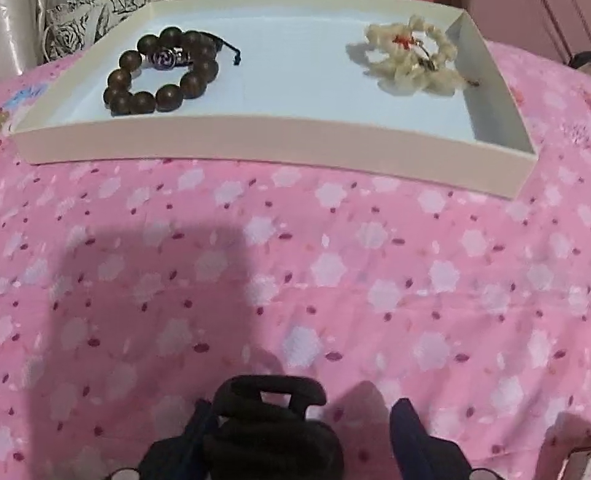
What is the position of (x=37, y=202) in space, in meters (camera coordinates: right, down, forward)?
(-0.166, -0.032, 0.205)

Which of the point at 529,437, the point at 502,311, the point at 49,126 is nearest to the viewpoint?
the point at 529,437

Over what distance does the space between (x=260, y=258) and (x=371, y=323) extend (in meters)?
0.057

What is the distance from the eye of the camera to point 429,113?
235 mm

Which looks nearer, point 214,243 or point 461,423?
point 461,423

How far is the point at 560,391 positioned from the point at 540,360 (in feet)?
0.056

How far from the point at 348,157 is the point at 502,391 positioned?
133mm

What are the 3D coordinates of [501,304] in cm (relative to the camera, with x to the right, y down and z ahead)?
(9.2, 2.6, 15.0)

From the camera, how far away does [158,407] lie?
0.418ft

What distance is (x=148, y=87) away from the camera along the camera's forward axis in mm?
272

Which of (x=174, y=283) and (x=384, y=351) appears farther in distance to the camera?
(x=174, y=283)

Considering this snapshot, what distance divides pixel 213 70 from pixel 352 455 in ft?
0.843

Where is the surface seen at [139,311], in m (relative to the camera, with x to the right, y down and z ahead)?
(-0.068, 0.029, 0.154)

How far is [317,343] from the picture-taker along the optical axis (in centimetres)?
14.3

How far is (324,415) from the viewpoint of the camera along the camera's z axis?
12.5 centimetres

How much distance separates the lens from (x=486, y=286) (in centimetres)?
15.6

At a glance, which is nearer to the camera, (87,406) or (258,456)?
(258,456)

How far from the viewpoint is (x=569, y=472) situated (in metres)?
0.094

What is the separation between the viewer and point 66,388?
0.132m

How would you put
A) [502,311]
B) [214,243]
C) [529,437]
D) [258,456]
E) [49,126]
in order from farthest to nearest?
1. [49,126]
2. [214,243]
3. [502,311]
4. [529,437]
5. [258,456]

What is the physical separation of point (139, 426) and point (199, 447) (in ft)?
0.178

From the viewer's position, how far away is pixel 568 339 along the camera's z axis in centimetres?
13.6

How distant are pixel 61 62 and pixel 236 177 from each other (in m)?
0.324
